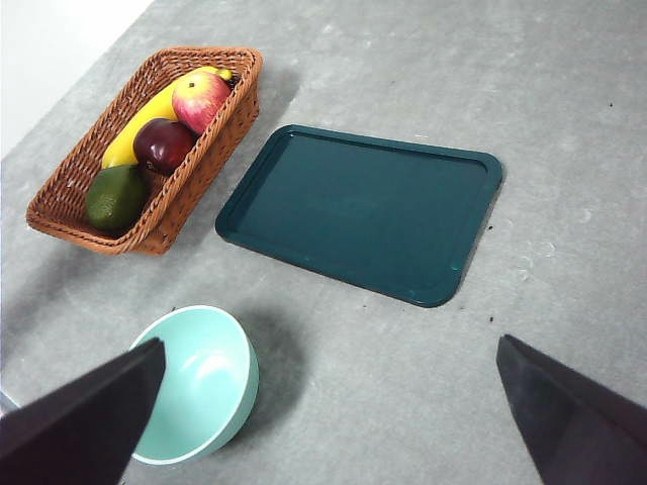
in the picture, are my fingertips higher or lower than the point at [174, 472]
higher

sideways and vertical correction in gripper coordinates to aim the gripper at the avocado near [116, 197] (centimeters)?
left 23.0 and down 6.1

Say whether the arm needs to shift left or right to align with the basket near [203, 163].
left

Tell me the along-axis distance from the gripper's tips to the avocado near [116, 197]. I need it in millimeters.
370

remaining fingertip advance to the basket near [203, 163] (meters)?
0.402

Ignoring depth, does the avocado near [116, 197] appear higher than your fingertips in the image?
yes

